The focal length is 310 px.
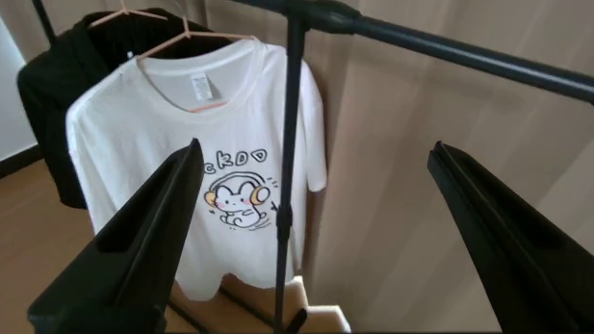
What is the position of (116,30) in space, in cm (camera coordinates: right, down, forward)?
(-32.8, -24.8, 55.7)

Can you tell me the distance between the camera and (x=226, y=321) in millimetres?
1184

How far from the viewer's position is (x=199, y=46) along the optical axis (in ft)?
1.99

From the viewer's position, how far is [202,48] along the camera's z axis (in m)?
0.61

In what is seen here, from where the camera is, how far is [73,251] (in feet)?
4.47

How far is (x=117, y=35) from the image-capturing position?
56.3cm

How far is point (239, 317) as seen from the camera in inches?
47.18

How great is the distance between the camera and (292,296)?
125.2 cm

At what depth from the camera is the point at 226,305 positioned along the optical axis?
1.23m

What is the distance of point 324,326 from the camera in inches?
46.85
